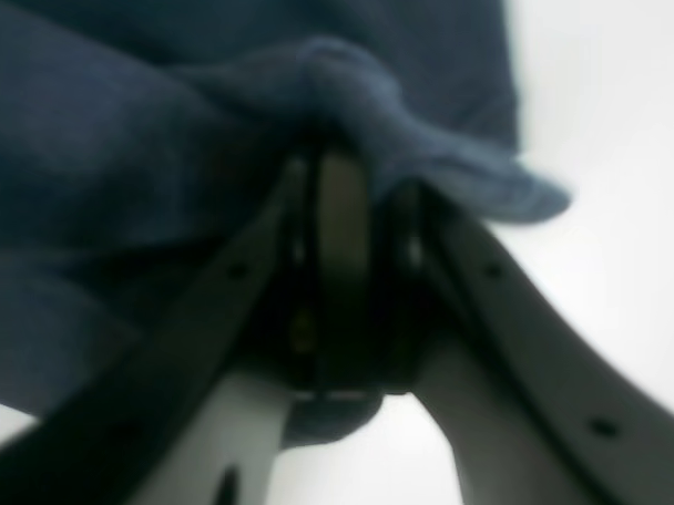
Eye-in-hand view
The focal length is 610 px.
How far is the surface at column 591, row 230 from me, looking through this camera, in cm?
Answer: 27.4
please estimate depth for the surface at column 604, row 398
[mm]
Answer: 61
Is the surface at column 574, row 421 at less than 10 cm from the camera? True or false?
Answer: True.
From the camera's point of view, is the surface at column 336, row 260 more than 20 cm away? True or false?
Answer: False.
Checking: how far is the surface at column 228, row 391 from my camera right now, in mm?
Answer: 71
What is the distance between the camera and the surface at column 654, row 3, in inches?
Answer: 10.6
